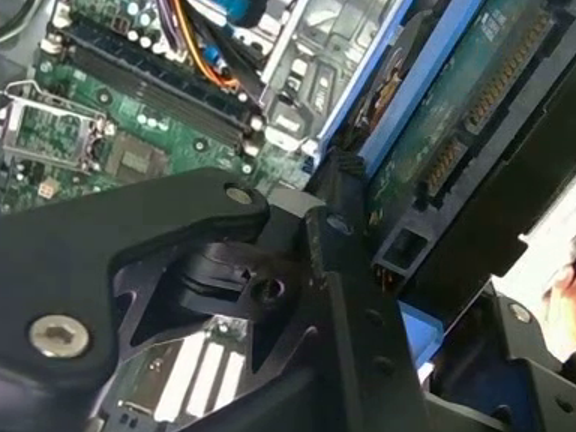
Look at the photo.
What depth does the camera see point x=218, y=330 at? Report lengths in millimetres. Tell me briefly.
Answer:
Roughly 549 mm from the viewpoint.
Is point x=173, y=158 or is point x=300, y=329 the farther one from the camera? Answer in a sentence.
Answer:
Point x=173, y=158 is deeper.
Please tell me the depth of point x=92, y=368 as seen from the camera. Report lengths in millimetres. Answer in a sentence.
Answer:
That's 67 mm.
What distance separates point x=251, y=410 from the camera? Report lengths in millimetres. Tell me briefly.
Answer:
74 mm, roughly.
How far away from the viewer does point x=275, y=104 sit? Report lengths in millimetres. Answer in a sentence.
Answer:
The camera is 309 mm from point x=275, y=104.
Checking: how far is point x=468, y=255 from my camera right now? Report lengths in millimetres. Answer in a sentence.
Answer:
The camera is 113 mm from point x=468, y=255.
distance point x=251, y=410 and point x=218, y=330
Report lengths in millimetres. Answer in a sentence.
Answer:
That's roughly 485 mm.
